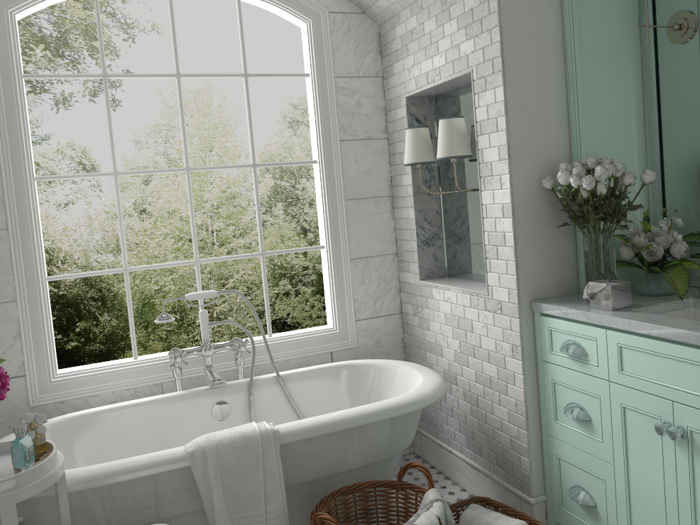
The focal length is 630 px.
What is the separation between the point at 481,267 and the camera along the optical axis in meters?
3.47

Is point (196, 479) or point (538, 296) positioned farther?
point (538, 296)

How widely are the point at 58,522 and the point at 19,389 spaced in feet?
3.37

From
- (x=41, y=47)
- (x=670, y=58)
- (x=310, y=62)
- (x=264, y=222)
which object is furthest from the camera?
(x=264, y=222)

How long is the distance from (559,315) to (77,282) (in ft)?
22.4

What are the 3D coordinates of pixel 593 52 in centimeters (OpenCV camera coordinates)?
(115, -99, 292)

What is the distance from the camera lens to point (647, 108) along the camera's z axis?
3.04 metres

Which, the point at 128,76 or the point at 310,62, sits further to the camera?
the point at 310,62

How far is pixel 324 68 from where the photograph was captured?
3743 millimetres

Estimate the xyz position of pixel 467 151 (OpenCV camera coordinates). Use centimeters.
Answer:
(59, -56, 312)

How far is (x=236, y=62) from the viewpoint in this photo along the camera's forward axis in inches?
338

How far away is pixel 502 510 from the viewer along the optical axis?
9.45 feet

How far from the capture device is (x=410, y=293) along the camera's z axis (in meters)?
3.91

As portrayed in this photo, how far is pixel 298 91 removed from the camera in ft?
29.4

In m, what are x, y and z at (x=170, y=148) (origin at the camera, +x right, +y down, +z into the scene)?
(-2.39, -1.52, 8.33)

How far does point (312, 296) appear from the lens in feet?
30.3

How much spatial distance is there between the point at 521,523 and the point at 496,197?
1409 mm

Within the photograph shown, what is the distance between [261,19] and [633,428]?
777 cm

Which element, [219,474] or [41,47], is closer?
[219,474]

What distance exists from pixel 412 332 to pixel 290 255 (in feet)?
17.3

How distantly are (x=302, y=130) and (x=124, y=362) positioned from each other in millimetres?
6099

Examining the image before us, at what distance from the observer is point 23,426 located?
214cm

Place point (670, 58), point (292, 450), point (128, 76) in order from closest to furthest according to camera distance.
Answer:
point (292, 450) → point (670, 58) → point (128, 76)
